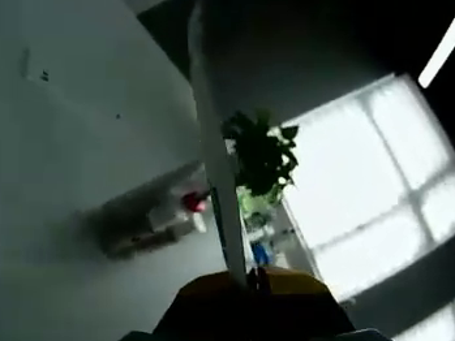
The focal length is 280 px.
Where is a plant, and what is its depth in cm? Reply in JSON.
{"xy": [267, 162], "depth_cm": 109.4}
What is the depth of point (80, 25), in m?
0.449
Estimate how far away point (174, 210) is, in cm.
29.6
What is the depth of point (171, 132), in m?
0.783
